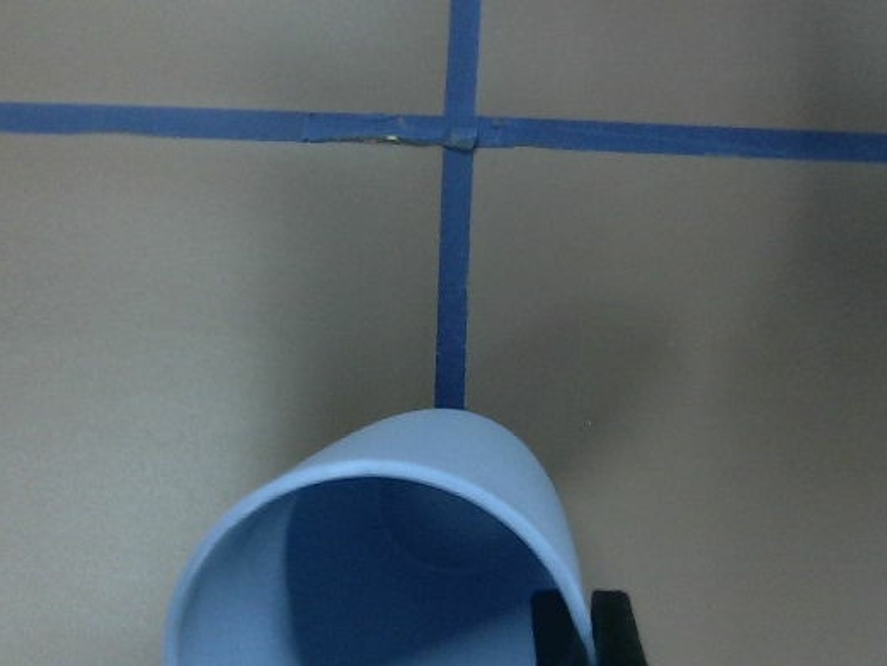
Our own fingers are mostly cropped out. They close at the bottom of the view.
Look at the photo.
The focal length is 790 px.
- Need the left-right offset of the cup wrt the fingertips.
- left by 5.6 centimetres
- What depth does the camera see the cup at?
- 22.2 centimetres
